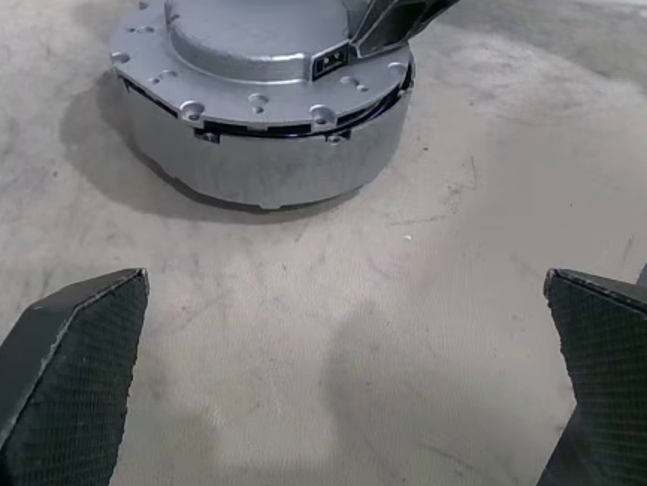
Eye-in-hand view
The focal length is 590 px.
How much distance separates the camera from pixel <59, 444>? about 6.6cm
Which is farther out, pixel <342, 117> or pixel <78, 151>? pixel <78, 151>
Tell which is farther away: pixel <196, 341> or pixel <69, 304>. pixel <196, 341>
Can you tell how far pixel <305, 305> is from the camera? about 16.3cm
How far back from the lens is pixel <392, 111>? about 17.1cm
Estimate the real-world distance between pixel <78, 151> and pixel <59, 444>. about 14.8cm
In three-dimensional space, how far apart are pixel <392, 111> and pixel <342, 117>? about 1.8cm
